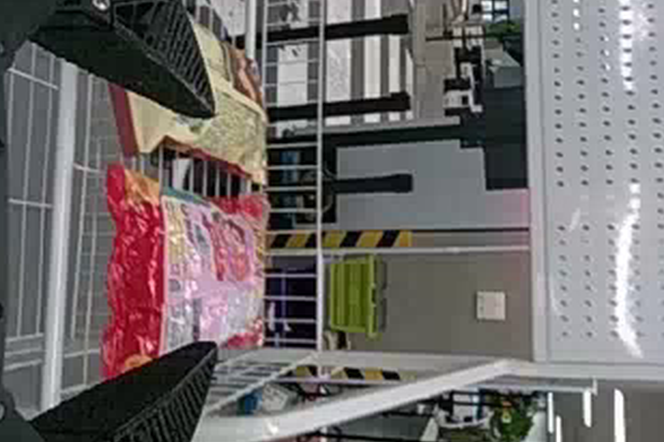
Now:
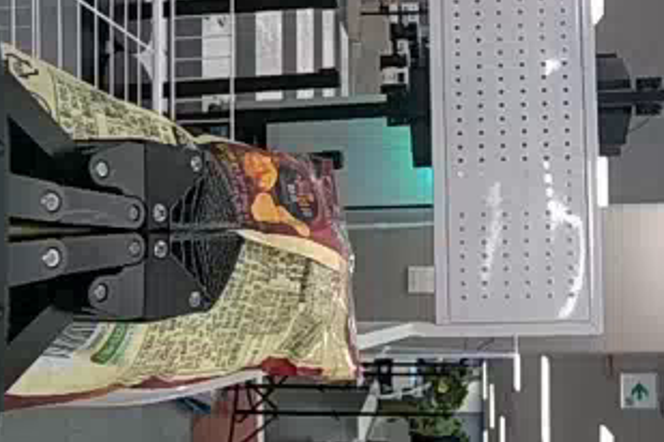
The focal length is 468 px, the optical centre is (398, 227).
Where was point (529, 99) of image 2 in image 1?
[639, 116]
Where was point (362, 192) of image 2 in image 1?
[431, 215]
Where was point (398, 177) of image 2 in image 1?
[469, 200]
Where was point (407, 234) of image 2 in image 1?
[476, 259]
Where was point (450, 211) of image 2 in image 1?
[548, 238]
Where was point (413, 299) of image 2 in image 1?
[482, 325]
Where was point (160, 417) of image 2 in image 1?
hidden
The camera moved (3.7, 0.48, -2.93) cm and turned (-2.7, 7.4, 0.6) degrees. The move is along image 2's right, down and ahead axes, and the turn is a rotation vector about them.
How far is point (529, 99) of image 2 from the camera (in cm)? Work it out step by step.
In image 1: (639, 116)
Lens distortion: small
Corrected for the turn = (639, 116) rotated by (2.7, -7.4, -0.6) degrees = (568, 97)
Disparity in x = 568 − 529 = 39 px
Pixels from centre = 568 − 398 = 170 px
Depth = (focal length × move right − pixels from centre × move ahead) ÷ disparity = (468 × 3.7 − 170 × (-2.93)) ÷ 39 = (1731.6 − (-498.1)) ÷ 39 = 2229.7 ÷ 39 = 57.2 cm
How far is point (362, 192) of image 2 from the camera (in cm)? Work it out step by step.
In image 1: (431, 215)
Lens distortion: small
Corrected for the turn = (431, 215) rotated by (2.7, -7.4, -0.6) degrees = (370, 193)
Disparity in x = 370 − 362 = 8 px, too small to triangulate
Depth by eye ≈ 224.9 cm
